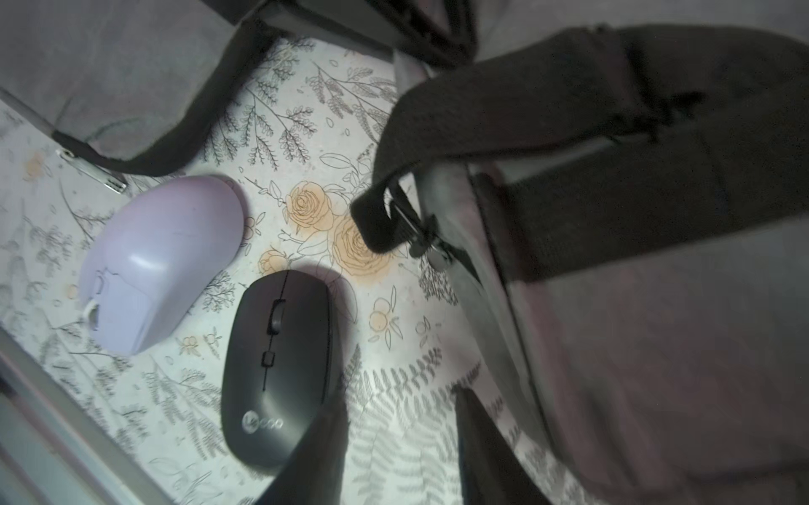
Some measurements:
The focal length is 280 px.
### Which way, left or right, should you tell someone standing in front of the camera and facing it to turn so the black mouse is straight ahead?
Right

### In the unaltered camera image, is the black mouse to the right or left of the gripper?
Left

